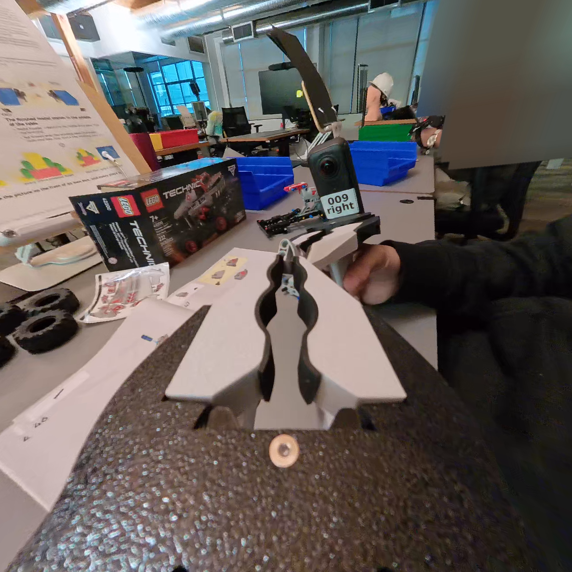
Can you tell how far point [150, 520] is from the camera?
About 0.041 m
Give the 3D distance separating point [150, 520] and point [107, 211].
About 0.426 m
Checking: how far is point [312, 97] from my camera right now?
About 1.148 m
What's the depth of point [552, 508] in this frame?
About 0.146 m
